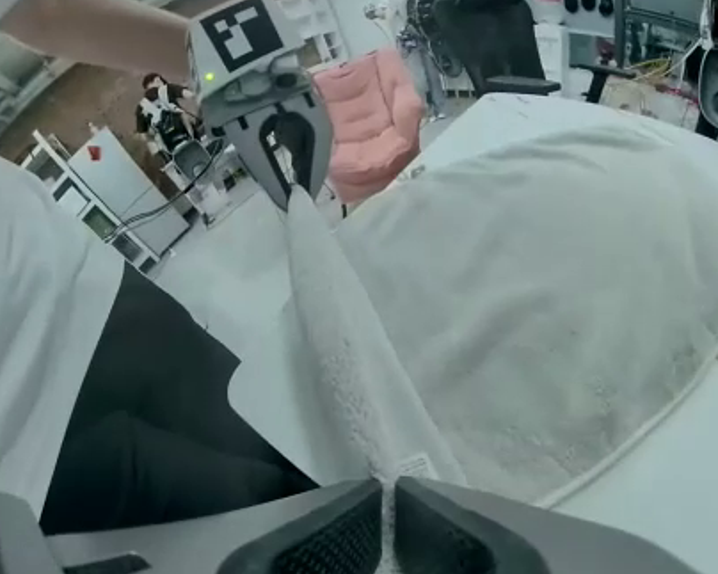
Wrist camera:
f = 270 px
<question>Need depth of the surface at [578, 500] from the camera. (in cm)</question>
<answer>The camera is 8.0 centimeters from the surface at [578, 500].</answer>
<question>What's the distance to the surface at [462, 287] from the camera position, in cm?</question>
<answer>I'd estimate 19.1 centimeters.</answer>
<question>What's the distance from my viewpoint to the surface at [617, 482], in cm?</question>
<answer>Approximately 7.6 centimeters.</answer>
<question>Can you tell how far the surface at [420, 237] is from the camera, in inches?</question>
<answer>Approximately 9.5 inches.</answer>
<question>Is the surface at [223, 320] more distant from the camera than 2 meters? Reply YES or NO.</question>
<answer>NO</answer>
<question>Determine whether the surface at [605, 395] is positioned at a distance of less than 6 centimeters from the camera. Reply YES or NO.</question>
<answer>NO</answer>
